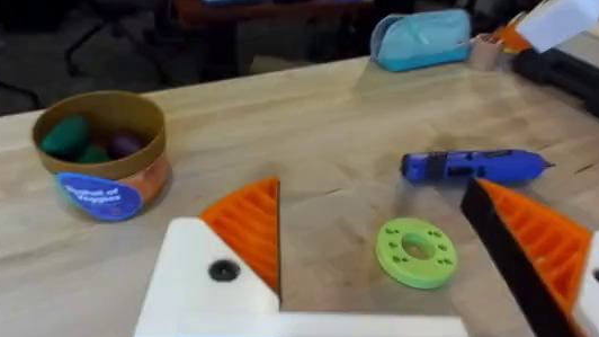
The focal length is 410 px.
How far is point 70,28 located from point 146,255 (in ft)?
9.323

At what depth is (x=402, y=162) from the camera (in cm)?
58.6

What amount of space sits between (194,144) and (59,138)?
0.198 m

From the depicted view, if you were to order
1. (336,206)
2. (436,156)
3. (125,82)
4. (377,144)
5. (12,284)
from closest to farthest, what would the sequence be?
1. (12,284)
2. (336,206)
3. (436,156)
4. (377,144)
5. (125,82)

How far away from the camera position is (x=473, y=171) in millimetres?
572

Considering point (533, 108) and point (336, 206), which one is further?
point (533, 108)

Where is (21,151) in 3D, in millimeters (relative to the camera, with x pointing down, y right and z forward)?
(-23, -379, 540)

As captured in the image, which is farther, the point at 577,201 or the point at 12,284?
the point at 577,201

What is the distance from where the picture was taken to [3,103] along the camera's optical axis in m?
1.963

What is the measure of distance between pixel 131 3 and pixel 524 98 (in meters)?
2.252

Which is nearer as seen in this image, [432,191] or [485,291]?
[485,291]

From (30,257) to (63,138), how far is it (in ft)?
0.431

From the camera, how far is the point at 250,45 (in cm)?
289.5

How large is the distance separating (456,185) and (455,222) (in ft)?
0.249

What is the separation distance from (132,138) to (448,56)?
2.233 ft

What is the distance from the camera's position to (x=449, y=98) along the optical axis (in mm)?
784

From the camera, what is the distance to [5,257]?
416 millimetres

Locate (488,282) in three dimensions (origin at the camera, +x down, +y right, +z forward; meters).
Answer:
(0.128, 0.212, 0.475)

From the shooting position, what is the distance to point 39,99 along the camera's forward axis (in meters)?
2.044

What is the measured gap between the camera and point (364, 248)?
1.602 ft

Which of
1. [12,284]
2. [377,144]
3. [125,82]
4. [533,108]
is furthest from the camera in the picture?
[125,82]

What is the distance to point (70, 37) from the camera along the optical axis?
2.599 metres

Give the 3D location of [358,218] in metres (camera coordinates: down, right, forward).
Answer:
(0.063, 0.074, 0.523)
